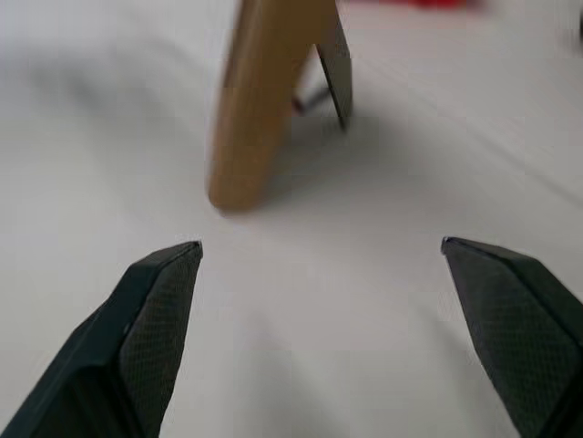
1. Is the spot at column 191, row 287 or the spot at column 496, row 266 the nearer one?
the spot at column 496, row 266
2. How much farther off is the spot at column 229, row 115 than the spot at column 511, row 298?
10 cm
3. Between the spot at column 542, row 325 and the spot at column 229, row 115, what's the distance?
15 cm
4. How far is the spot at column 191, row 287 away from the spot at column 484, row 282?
7 cm
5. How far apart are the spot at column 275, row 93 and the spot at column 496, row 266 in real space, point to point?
12 cm
